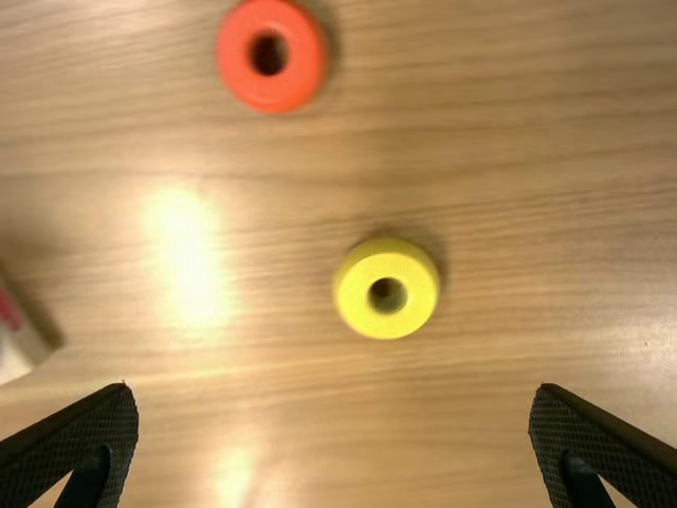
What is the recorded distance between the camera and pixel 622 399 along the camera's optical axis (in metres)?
0.222

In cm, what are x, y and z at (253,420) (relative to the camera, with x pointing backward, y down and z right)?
(-23.9, 9.6, -4.6)

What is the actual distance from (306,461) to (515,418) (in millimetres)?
125

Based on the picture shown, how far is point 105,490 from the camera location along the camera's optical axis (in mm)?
83

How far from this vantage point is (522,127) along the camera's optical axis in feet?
0.588

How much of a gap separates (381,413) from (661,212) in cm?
17.2

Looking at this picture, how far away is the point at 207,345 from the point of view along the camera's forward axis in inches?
8.79

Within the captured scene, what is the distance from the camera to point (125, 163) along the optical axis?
192mm

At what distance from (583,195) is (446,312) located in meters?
0.084

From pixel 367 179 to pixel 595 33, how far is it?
0.109 meters

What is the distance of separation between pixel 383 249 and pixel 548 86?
99 mm

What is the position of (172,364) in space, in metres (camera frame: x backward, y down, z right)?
(-0.228, 0.061, -0.089)

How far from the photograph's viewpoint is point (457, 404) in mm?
228

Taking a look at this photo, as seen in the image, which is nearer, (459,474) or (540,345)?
(540,345)

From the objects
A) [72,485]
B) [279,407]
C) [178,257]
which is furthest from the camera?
[279,407]

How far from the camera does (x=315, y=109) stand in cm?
18.1

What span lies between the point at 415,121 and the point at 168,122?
11.1 cm

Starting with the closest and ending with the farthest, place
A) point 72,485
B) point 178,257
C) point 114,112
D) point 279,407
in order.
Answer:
point 72,485 → point 114,112 → point 178,257 → point 279,407

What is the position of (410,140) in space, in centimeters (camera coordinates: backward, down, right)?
(-18.3, -5.2, 3.5)

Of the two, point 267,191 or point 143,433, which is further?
point 143,433

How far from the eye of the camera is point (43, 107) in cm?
18.5

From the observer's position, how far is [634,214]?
189 millimetres
